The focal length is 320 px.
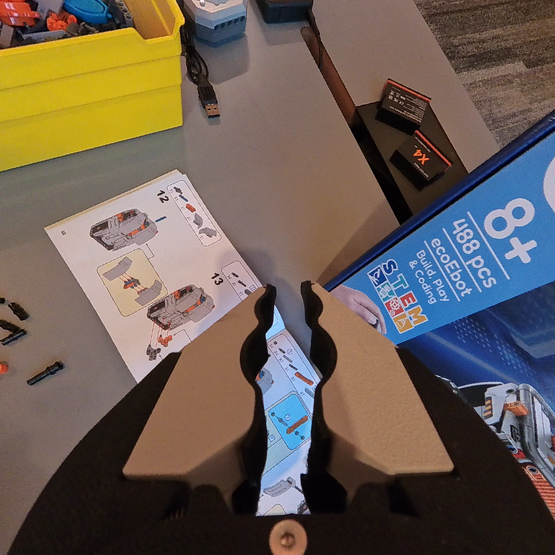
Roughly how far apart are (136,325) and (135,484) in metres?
0.225

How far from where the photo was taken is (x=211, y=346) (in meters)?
0.097

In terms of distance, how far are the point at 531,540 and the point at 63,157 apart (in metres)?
0.387

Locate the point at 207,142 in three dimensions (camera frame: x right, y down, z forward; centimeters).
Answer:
(-6.7, -13.0, 34.7)

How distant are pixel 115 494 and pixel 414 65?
516 mm

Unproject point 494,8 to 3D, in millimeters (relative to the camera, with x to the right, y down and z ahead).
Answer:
(1085, -1302, 1726)

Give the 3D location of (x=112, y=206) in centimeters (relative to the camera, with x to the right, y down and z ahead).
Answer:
(-14.5, -5.8, 30.7)

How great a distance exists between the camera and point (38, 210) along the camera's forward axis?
0.297 m

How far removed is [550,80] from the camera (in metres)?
1.618

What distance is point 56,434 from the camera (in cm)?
23.7

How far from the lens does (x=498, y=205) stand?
0.528 ft

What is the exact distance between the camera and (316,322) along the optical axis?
10.5 cm

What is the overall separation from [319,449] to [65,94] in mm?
329

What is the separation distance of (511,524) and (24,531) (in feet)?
0.274

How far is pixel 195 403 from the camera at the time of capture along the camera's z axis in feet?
0.250

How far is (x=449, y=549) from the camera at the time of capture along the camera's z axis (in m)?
0.043

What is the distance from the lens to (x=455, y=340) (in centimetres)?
18.6
